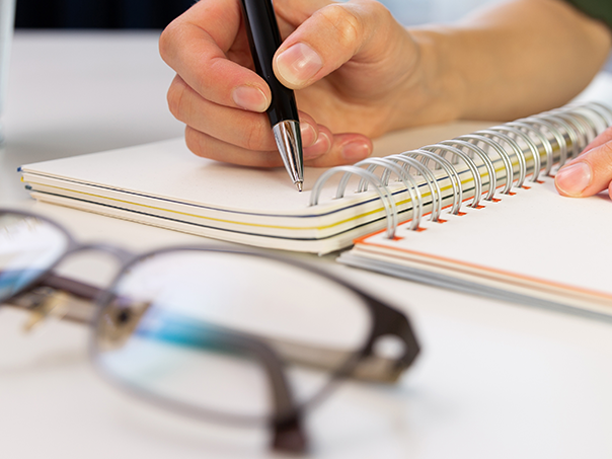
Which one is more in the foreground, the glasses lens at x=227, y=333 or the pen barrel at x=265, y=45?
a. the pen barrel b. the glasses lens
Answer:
b
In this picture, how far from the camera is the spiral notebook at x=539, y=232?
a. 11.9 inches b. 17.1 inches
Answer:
a
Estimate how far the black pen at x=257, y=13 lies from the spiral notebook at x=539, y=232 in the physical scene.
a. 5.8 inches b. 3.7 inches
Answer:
a
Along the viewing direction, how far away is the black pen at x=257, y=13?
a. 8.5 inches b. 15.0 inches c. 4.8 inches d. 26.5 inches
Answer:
b
